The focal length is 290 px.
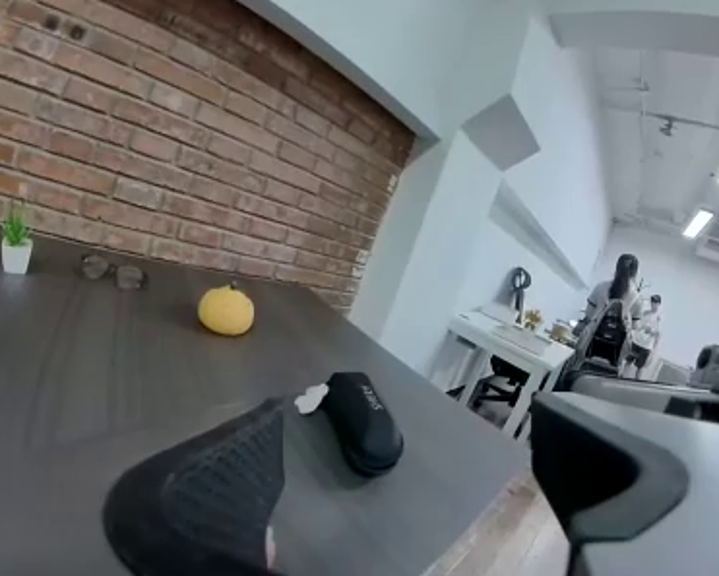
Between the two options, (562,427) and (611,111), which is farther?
(611,111)

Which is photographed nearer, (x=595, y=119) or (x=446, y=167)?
(x=446, y=167)

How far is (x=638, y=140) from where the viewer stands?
7.089ft

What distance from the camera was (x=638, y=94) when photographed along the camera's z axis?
1.58 meters

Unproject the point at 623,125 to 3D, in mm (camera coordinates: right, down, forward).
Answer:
(2827, -1768, 2093)

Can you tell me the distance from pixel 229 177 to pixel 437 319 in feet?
3.08

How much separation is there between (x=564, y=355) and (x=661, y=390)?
147.2 cm

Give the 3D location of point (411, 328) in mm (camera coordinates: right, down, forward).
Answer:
(203, 163, 1140)

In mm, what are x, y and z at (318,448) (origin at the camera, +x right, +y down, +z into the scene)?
(-53, 192, 337)

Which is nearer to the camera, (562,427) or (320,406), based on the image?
(562,427)

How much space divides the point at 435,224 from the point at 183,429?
93.2 cm

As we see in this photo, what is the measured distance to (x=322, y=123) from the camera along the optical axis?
812 mm

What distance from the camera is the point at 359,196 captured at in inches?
39.37

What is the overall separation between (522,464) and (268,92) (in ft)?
3.28

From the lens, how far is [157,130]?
583mm

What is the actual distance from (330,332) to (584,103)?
2767mm

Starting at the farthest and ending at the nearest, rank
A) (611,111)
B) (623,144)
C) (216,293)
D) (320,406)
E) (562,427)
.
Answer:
(623,144), (611,111), (216,293), (320,406), (562,427)

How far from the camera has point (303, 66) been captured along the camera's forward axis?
27.66 inches

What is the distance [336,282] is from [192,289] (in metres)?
0.53

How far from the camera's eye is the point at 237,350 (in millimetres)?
484

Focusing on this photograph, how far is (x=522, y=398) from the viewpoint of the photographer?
3.575ft

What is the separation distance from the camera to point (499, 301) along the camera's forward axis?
2093 millimetres

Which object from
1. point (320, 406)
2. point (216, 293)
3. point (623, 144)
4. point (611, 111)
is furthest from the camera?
point (623, 144)
